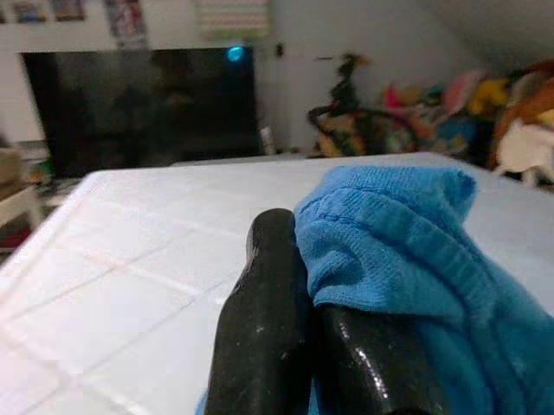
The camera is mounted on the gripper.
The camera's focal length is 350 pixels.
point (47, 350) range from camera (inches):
10
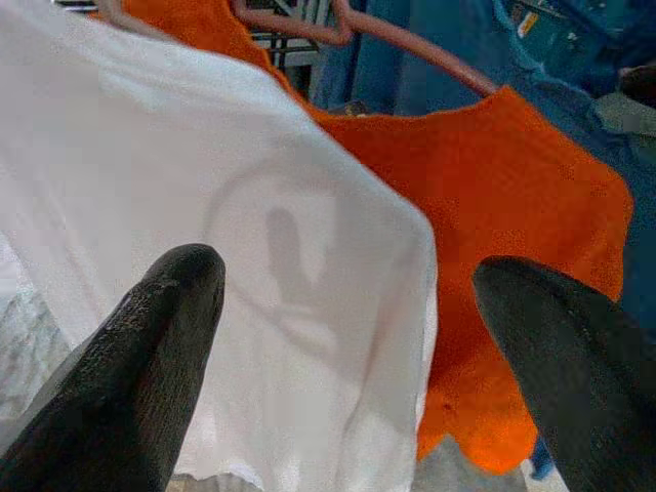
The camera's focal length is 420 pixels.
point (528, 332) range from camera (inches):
3
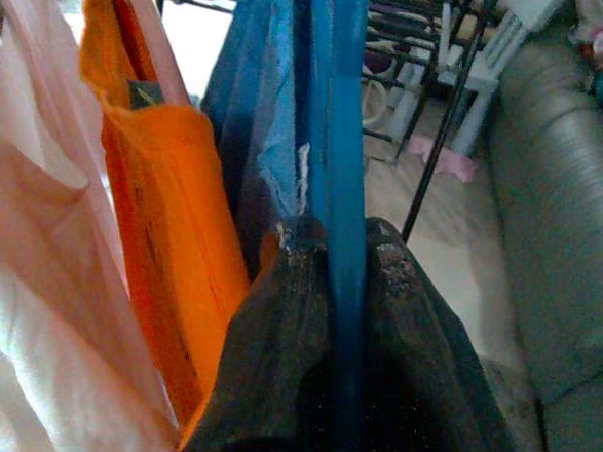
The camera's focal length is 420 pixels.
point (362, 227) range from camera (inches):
3
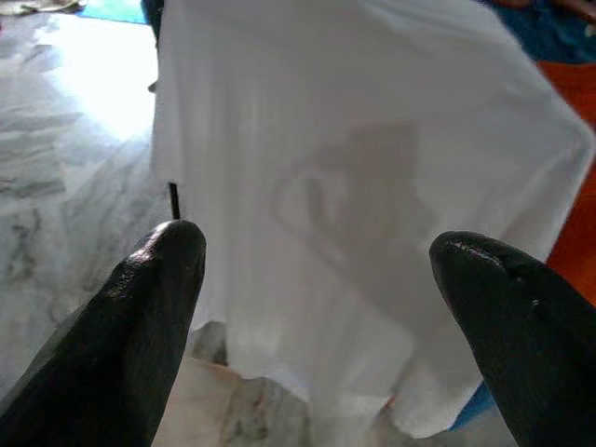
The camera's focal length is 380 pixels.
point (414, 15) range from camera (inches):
9
